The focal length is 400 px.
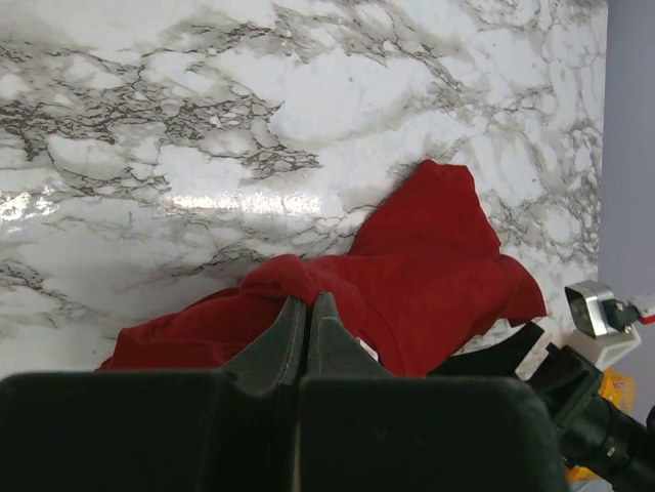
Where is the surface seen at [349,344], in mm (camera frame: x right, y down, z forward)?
(5, 22, 94)

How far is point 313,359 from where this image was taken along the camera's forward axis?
3.36 inches

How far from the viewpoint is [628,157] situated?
2.148 feet

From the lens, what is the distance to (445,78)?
0.413m

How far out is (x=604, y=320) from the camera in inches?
12.59

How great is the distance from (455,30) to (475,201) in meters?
0.183

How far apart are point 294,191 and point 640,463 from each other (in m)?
0.341

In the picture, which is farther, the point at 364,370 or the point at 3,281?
the point at 3,281

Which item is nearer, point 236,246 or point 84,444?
point 84,444

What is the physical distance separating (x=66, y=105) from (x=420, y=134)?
0.967 ft

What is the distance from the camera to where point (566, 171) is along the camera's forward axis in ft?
1.895

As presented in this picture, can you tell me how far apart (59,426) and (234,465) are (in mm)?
21

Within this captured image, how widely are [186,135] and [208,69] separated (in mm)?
49

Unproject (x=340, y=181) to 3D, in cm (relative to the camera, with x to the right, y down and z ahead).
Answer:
(0.9, -5.8, 34.1)

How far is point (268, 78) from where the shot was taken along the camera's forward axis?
29.8 cm

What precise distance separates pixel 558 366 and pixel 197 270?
0.906ft

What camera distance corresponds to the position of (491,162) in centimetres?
46.8

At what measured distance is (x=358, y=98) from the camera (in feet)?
1.141

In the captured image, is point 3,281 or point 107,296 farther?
point 107,296

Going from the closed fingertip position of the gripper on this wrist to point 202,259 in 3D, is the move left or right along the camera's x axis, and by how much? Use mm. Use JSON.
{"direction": "left", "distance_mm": 82}

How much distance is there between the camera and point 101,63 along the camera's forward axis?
235mm

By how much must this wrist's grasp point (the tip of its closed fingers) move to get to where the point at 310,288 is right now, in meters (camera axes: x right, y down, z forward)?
(-0.001, -0.005, 0.001)

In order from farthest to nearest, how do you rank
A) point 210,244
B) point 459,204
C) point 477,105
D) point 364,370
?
point 477,105
point 459,204
point 210,244
point 364,370

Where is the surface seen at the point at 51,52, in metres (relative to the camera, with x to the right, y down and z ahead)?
(-0.155, -0.110, 0.221)

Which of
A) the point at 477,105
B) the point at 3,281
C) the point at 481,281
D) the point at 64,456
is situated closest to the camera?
the point at 64,456

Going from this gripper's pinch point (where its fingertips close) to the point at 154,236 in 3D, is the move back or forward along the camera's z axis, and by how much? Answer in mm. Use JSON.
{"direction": "forward", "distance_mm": 108}

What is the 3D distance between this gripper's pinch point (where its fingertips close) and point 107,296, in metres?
0.160
